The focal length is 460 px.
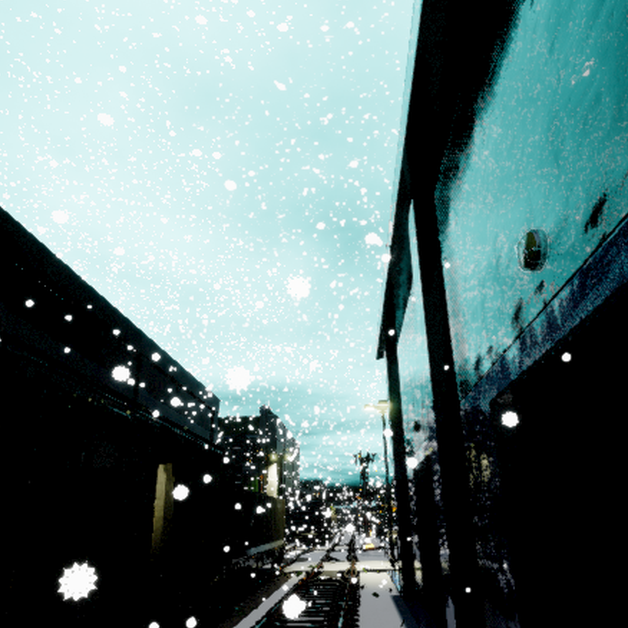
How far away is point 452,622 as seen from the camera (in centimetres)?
758

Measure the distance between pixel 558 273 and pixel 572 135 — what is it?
126 centimetres

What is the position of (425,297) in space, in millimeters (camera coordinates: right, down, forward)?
(2405, -317, 9927)

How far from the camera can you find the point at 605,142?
3838 millimetres

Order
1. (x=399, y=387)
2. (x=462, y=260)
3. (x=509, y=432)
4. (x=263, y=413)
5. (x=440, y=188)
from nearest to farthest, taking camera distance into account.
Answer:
1. (x=509, y=432)
2. (x=462, y=260)
3. (x=440, y=188)
4. (x=399, y=387)
5. (x=263, y=413)

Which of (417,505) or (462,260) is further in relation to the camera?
(417,505)

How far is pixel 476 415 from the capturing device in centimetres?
766

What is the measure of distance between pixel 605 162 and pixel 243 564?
1808cm

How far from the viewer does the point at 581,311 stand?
4185mm

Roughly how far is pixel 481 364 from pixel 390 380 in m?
12.2

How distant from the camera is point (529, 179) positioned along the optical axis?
5386 millimetres

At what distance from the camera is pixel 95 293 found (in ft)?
56.1

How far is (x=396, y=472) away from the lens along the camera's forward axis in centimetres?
1777

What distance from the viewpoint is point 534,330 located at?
525 centimetres

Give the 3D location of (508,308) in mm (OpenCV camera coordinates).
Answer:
(2597, -46, 6098)

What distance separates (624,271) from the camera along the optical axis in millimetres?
3542

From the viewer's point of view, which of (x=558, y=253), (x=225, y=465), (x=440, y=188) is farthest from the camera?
(x=225, y=465)

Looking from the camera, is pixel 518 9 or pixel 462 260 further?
pixel 462 260

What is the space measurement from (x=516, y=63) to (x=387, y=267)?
327 inches

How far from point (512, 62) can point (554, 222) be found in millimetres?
2423

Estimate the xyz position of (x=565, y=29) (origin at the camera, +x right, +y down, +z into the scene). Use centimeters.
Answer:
(236, -262, 456)

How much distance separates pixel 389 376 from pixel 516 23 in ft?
49.4

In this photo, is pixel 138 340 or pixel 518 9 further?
pixel 138 340
